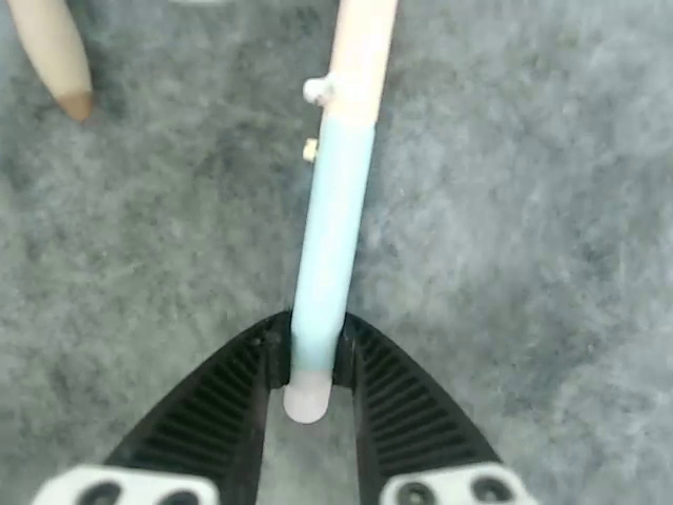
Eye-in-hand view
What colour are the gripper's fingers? Black
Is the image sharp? No, the image is rather soft and blurry.
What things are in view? Two pen-like sticks, small pale bits, gripper fingers, a mottled grey surface
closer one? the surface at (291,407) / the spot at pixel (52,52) Pretty sure it's the spot at pixel (52,52).
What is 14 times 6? 14 times 6 is 84.
